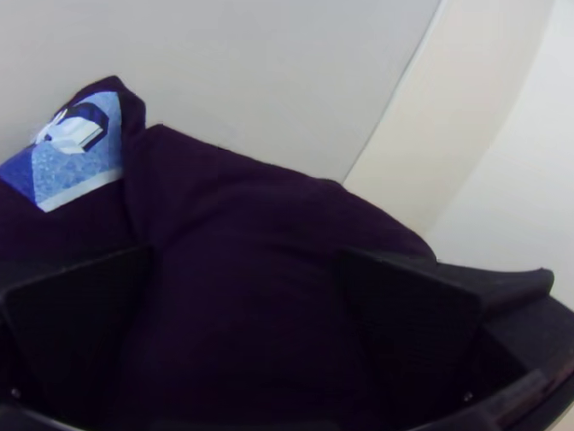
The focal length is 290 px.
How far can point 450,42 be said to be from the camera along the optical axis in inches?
17.77

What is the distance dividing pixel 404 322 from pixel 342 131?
47.3 centimetres

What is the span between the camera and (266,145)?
435mm

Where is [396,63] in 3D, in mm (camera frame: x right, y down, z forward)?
(202, -256, 440)

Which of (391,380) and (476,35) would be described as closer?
(391,380)

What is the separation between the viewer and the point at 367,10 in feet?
1.071

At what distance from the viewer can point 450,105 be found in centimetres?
60.8

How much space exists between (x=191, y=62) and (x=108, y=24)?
0.103 metres

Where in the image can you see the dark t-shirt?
(236,207)

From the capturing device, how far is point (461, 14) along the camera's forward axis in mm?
404

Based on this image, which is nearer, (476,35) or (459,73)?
(476,35)

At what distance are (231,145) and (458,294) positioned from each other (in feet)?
1.249

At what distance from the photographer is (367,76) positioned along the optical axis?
0.431 m

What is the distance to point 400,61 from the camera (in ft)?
1.439

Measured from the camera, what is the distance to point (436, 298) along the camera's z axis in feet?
0.194

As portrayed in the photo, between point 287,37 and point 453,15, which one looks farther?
point 453,15

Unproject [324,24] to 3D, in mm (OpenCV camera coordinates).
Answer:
(56, -240, 316)

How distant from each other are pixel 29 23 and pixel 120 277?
0.872 feet
